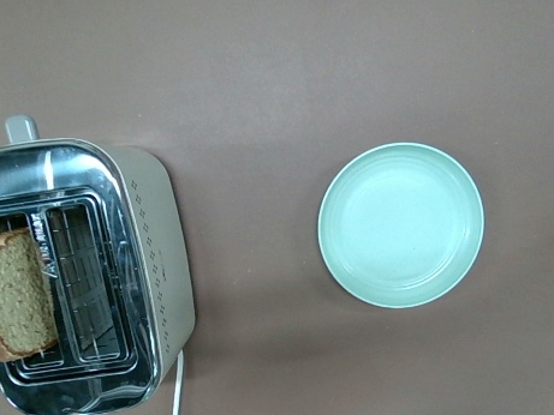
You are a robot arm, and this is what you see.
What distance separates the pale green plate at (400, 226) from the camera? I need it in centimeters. It's about 57cm away.
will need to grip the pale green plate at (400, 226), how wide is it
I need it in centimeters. It measures about 20cm.
